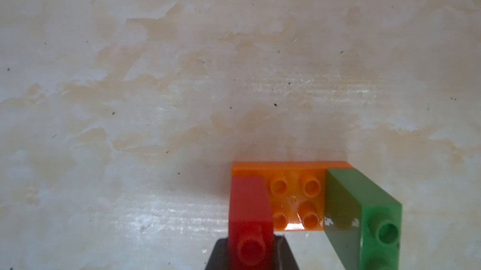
Query: If a robot asked for the rightmost of the joined block at pixel column 249, row 216 and the green plastic brick at pixel column 362, row 209 picked the joined block at pixel column 249, row 216, did it make a mistake? Return JSON.
Result: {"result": "yes"}
Query: Reading this image like a line of Arabic text, which would you reach first, the joined block at pixel column 249, row 216 or the green plastic brick at pixel column 362, row 209? Return JSON.
Result: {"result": "the green plastic brick"}
